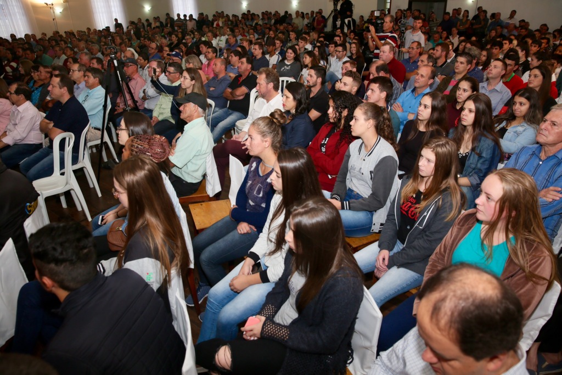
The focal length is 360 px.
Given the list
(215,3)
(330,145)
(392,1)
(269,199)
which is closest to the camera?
(269,199)

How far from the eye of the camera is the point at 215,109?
477 centimetres

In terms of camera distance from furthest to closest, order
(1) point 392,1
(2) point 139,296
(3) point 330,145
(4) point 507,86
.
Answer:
(1) point 392,1 → (4) point 507,86 → (3) point 330,145 → (2) point 139,296

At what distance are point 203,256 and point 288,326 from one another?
0.96 meters

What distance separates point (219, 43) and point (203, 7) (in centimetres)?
832

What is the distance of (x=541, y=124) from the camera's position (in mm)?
2176

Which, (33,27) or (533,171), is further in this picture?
(33,27)

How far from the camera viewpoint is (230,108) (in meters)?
4.77

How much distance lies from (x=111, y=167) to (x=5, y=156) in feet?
3.58

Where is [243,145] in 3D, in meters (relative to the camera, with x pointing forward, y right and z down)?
(3.39, -0.35, -0.39)

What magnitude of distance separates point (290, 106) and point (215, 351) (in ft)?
7.62

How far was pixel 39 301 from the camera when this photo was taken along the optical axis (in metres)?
1.69

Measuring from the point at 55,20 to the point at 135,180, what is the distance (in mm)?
16974

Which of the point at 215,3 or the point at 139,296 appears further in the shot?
the point at 215,3

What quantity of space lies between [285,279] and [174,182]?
1621 mm

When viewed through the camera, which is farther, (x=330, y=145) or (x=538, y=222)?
(x=330, y=145)

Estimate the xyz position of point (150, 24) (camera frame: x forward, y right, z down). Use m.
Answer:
(14.56, -5.21, -6.50)

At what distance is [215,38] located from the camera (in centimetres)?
1080

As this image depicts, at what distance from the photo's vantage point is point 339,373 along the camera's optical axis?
4.74 feet

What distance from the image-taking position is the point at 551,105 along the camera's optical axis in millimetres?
3602

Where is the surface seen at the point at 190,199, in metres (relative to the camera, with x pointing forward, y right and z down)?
(2.96, -0.74, 0.10)

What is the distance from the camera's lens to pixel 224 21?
44.6 ft

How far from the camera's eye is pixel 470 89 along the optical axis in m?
3.26
